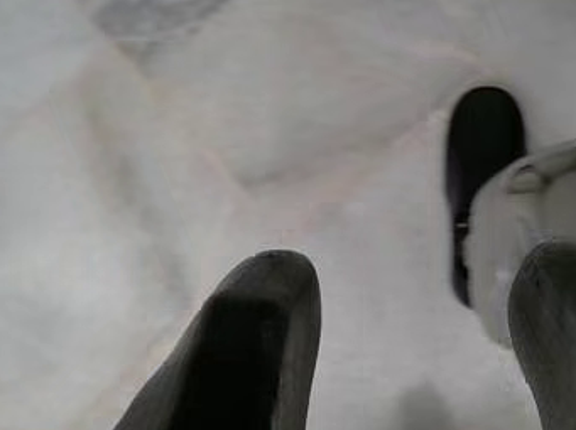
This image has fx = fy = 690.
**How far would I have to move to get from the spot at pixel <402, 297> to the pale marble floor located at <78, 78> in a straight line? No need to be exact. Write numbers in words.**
thirty-eight centimetres

